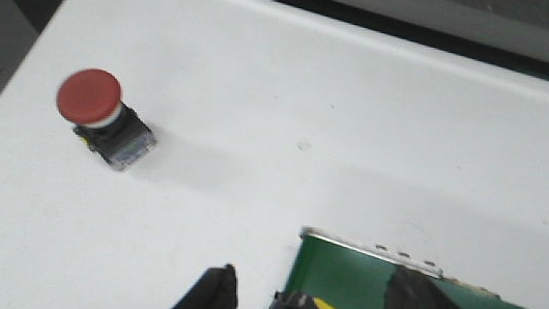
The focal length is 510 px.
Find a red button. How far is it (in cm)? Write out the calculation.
Pixel: (89, 95)
Edges: (57, 96), (120, 96)
Span in pixels = 120 - 57 = 63 px
Physical span: about 3.7 cm
Depth = focal length * physical span / span in pixels = 510 * 3.7 / 63 = 30.0 cm
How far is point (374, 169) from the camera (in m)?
0.374
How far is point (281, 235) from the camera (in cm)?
35.4
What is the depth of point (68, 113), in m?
0.301
